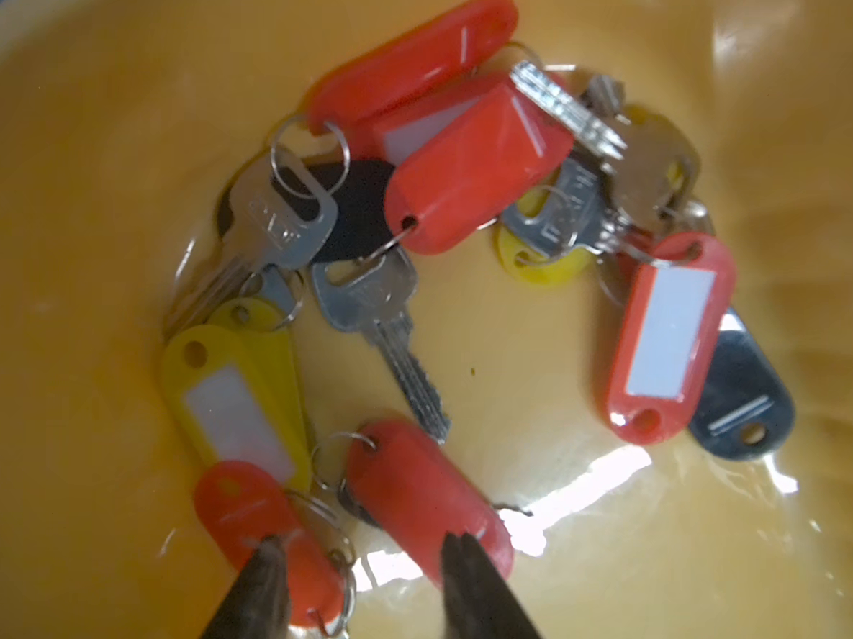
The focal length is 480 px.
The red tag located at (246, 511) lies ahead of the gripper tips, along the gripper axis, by 1.6cm.
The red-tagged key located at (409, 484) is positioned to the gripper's right.
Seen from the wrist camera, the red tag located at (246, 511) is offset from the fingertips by 2.8cm left.
